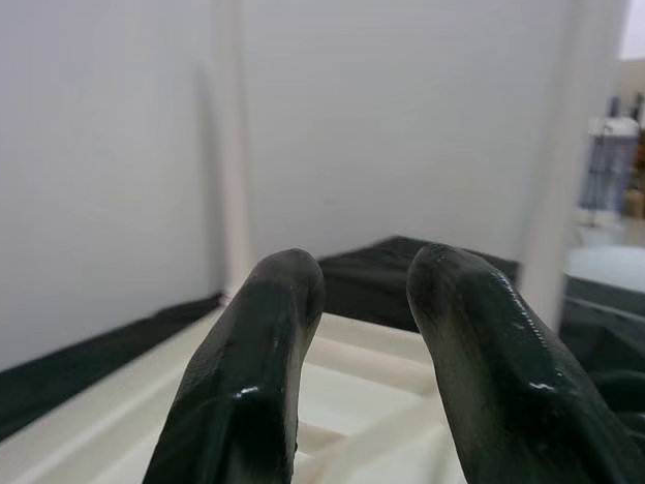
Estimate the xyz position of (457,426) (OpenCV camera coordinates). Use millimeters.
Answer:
(24, 33, 74)

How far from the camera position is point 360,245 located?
33.71 inches

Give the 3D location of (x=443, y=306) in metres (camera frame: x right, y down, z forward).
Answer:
(0.023, 0.012, 0.079)

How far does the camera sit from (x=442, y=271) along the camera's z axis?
0.269 ft

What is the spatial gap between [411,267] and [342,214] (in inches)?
28.21

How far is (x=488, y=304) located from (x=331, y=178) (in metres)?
0.728

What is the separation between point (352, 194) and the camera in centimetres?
82.1

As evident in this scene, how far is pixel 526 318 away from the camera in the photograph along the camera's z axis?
0.064 metres

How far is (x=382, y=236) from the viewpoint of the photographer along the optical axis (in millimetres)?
882

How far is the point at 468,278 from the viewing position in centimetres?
7.5

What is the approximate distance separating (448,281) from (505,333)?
17mm

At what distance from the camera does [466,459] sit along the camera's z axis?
7.1 cm

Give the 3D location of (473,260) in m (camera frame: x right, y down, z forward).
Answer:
(0.030, 0.004, 0.083)

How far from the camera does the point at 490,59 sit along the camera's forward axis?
77.2cm

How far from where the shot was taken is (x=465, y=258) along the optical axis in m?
0.085
